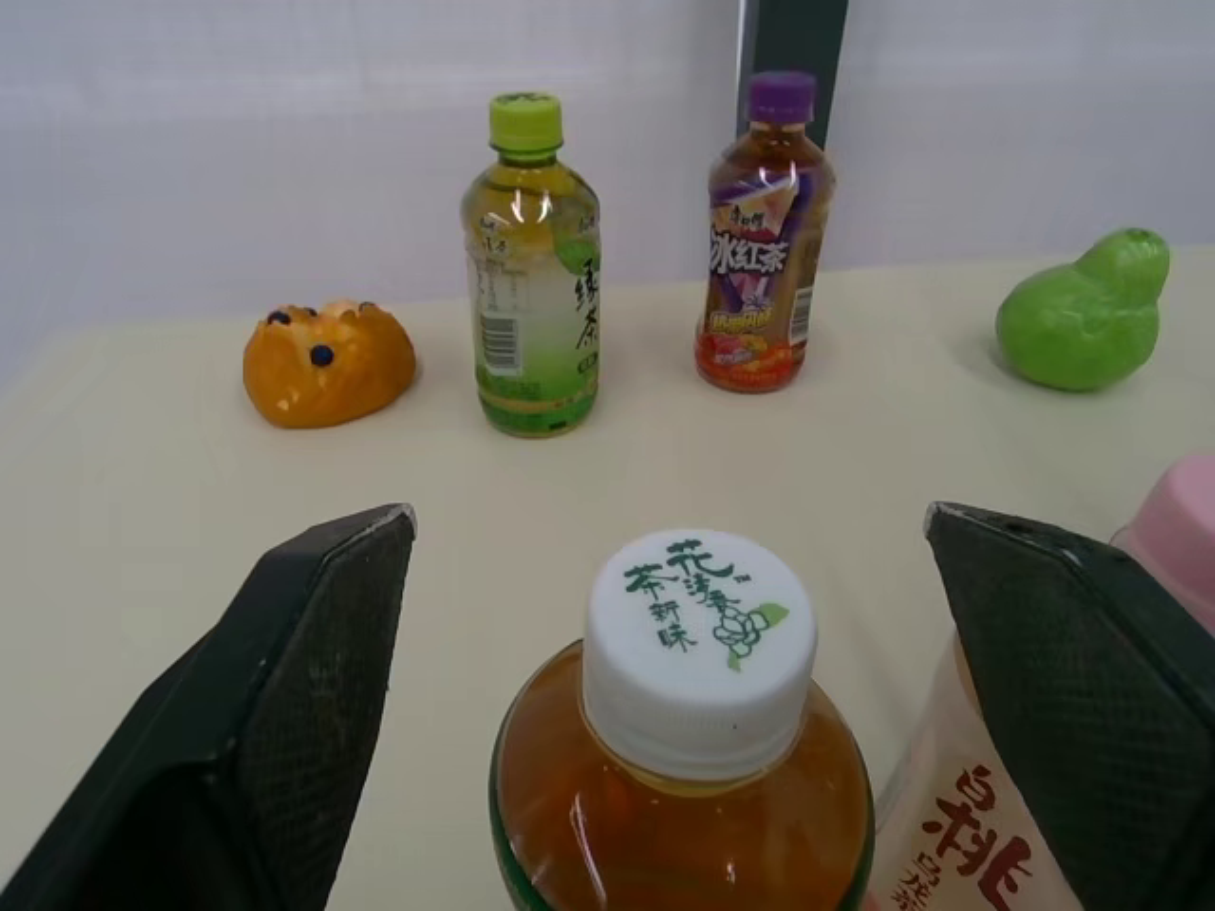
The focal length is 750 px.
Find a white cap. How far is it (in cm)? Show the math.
Position in the image: (701, 657)
Opposite edges: (682, 778), (713, 531)
Size in pixels = √((713 - 682)² + (778 - 531)²) = 249 px
Actual size ≈ 3.1 cm
Distance = focal length · actual size / size in pixels = 750 · 3.1 / 249 = 9.3 cm
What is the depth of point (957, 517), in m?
0.096
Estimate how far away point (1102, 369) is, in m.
0.392
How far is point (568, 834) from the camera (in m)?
0.101
